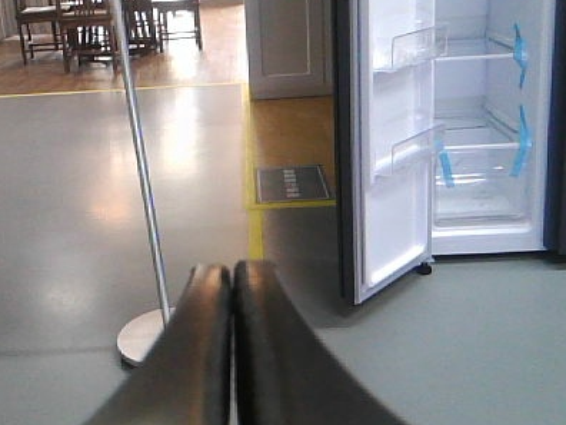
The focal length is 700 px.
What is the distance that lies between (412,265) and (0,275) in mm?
1321

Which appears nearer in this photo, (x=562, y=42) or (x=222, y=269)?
(x=222, y=269)

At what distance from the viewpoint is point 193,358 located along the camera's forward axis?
8.7cm

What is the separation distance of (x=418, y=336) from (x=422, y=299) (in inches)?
7.48

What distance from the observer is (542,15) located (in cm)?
202.5

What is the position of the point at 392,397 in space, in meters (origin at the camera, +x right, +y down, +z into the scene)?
(0.240, 0.407, 1.667)

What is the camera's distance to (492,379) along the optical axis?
170.4 centimetres

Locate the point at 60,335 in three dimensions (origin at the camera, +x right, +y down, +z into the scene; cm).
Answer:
(-60.8, 33.5, 195.0)

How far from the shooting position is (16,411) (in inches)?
65.17

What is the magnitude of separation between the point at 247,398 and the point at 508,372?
174.2 centimetres

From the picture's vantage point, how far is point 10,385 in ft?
5.737

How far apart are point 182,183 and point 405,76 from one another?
4.810 feet

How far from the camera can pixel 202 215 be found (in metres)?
2.737

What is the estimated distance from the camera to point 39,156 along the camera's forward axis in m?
3.586

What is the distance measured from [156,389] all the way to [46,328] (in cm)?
203.5

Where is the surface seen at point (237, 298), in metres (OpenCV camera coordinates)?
(-0.007, 0.012, 0.103)

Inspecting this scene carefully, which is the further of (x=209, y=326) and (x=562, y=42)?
(x=562, y=42)

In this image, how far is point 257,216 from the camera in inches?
105.69

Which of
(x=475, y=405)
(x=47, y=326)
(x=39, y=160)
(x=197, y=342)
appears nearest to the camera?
(x=197, y=342)

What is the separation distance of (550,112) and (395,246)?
606 millimetres

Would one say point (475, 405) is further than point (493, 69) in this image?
No

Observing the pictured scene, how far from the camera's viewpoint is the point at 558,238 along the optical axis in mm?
2196

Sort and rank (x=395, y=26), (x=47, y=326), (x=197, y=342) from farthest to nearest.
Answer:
1. (x=47, y=326)
2. (x=395, y=26)
3. (x=197, y=342)
